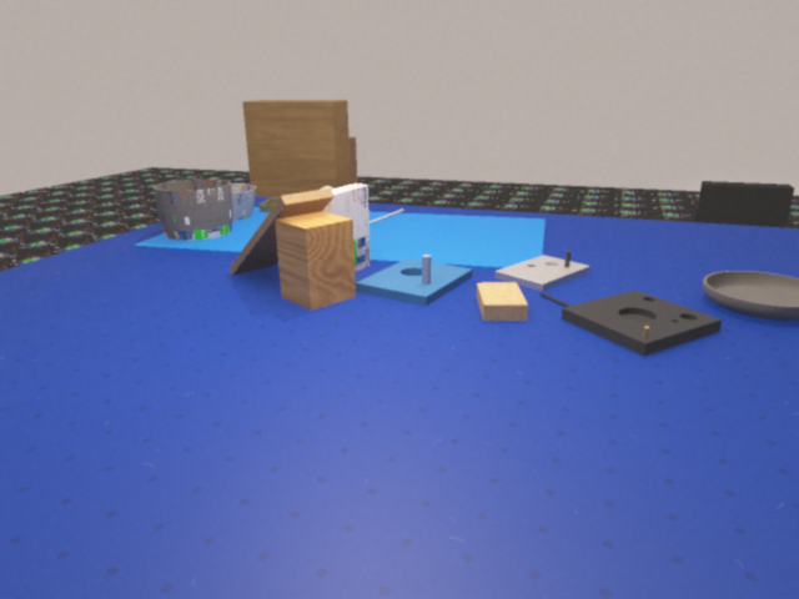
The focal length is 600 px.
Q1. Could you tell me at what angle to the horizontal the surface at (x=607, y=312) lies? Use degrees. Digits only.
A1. 0

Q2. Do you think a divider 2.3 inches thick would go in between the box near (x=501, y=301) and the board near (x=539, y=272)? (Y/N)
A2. N.

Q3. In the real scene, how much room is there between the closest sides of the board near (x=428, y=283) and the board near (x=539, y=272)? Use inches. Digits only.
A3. 1.1

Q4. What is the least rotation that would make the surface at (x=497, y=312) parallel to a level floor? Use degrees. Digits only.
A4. 90

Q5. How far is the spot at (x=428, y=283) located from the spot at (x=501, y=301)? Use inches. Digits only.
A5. 4.2

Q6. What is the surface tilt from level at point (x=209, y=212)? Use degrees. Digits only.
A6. 86

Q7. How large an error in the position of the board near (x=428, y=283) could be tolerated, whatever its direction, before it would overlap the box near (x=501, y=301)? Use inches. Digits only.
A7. 1.5

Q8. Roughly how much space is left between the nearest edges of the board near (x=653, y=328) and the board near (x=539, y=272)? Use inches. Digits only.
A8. 3.0

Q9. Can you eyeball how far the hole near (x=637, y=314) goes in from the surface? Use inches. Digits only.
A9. 0.3

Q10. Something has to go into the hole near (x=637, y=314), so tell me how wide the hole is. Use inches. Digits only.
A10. 1.5

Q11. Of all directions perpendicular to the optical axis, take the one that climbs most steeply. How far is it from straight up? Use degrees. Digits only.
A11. 20

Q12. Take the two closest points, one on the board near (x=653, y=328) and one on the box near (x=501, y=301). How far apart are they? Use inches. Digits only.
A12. 1.5

